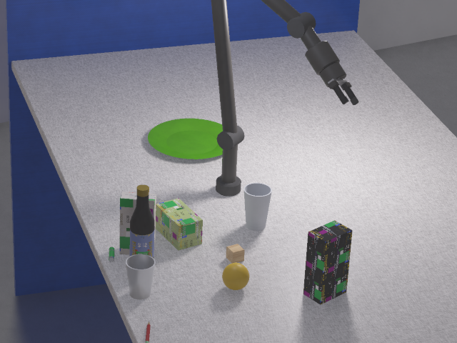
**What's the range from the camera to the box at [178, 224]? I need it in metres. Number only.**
3.77

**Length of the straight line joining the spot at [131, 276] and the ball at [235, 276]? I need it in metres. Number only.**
0.25

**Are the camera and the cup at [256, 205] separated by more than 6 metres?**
No.

